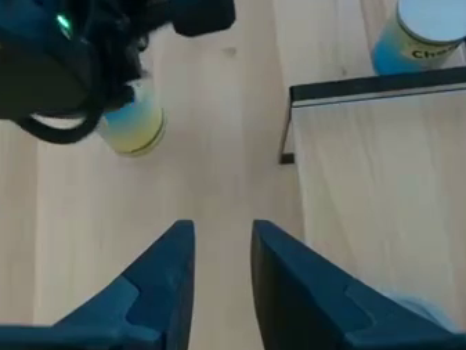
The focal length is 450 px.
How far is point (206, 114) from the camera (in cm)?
49.4
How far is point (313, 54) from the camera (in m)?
0.49
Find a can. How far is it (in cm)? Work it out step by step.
Pixel: (439, 14)
Edge pixels: (399, 1), (451, 52)
Apparent span = sqrt((451 - 399)^2 + (52 - 1)^2) = 73 px
True span: about 6.3 cm
Distance = focal length * true span / apparent span = 450 * 6.3 / 73 = 38.8 cm
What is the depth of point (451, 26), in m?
0.37
